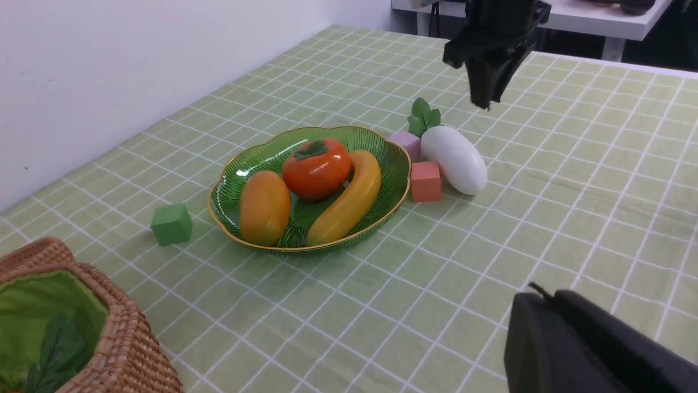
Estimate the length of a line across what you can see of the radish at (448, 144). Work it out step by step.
Physical span: about 4.8 cm
Edge pixels: (431, 160), (461, 133)
Apparent span = sqrt((461 - 431)^2 + (160 - 133)^2) = 40 px
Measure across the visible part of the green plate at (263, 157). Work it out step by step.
Physical span: about 23.8 cm
Edge pixels: (210, 192), (408, 188)
Apparent span = sqrt((408 - 210)^2 + (192 - 188)^2) = 198 px
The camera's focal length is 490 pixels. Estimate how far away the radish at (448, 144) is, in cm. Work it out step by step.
Depth = focal length * physical span / apparent span = 490 * 4.8 / 40 = 58.8 cm
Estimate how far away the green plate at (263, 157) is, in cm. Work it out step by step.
Depth = focal length * physical span / apparent span = 490 * 23.8 / 198 = 58.9 cm
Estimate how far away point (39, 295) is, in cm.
40.9
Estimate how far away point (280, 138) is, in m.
0.663
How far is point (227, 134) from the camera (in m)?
0.780
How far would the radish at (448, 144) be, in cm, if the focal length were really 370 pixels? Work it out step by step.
Depth = focal length * physical span / apparent span = 370 * 4.8 / 40 = 44.4 cm
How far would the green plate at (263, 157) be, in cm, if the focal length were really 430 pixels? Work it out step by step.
Depth = focal length * physical span / apparent span = 430 * 23.8 / 198 = 51.7 cm
